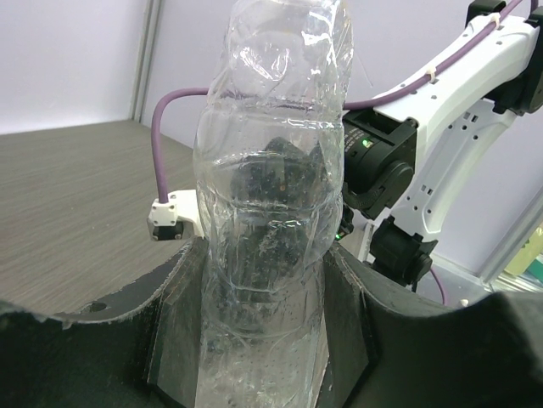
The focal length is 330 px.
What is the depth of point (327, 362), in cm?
41.3
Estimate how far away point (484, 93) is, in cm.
33.0
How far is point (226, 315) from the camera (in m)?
0.127
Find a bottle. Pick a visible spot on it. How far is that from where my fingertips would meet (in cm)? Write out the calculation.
Where the fingertips would meet: pixel (264, 246), depth ≈ 14.9 cm
Bottle: pixel (268, 148), depth ≈ 11.3 cm
Forward = object depth - fingertip depth = 11.3 - 14.9 = -3.6 cm
Right of the fingertips ≈ 0.2 cm
Down from the fingertips ≈ -3.8 cm
Distance = √(forward² + right² + down²) = √((-3.6)² + 0.2² + (-3.8)²) = 5.2 cm
